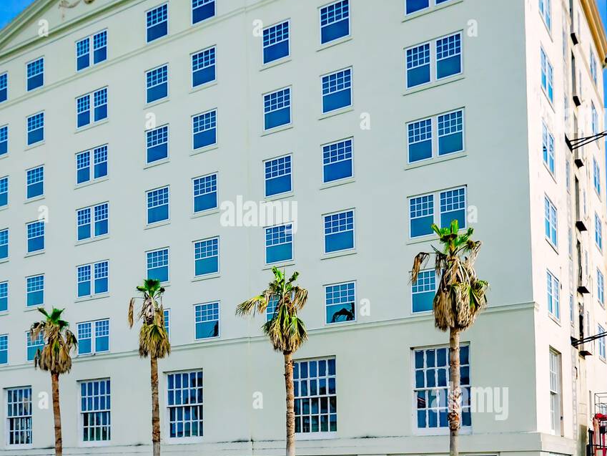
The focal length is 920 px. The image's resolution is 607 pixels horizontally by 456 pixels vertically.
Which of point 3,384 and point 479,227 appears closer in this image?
point 479,227

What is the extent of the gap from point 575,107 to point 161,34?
23062 millimetres

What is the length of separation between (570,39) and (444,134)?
15.1 m

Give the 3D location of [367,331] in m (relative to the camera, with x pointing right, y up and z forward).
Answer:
(2.79, -4.53, 40.72)

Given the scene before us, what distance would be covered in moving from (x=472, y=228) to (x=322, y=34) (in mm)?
14761

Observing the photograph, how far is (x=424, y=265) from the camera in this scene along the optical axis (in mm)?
39518

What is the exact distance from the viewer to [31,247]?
182 feet

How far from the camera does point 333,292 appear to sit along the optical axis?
42404 mm

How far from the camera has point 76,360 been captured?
51290mm

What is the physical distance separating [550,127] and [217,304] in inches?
711

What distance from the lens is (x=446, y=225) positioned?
3998 centimetres

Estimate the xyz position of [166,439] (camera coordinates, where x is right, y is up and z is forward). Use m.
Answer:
(-7.02, -10.85, 47.08)

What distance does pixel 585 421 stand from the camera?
49.0 metres

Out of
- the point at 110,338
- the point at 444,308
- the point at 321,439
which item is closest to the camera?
the point at 444,308

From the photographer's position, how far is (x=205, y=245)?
47.1 metres

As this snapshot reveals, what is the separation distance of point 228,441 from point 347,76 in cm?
1830

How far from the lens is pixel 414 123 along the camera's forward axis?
41337 mm

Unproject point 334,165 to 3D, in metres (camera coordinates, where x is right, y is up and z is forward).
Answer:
(1.46, 2.93, 43.32)

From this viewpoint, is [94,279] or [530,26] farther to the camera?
[94,279]

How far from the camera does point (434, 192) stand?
40145 millimetres

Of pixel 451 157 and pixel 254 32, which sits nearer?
pixel 451 157

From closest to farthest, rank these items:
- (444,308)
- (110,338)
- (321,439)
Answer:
(444,308) → (321,439) → (110,338)

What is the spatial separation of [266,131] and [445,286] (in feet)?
49.9
